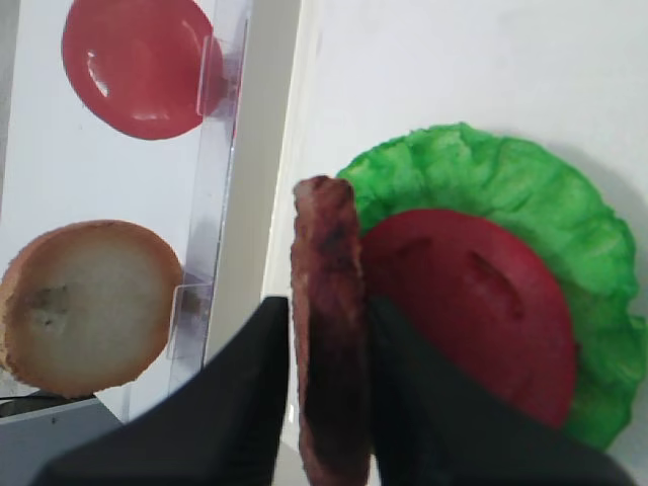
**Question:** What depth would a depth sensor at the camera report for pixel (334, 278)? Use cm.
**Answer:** Roughly 10.6 cm.

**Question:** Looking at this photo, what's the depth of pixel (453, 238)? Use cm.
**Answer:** Around 14.9 cm.

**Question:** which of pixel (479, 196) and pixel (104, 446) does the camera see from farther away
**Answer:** Pixel (479, 196) is the farther one.

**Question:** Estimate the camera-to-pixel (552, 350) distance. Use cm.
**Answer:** The depth is 13.1 cm.

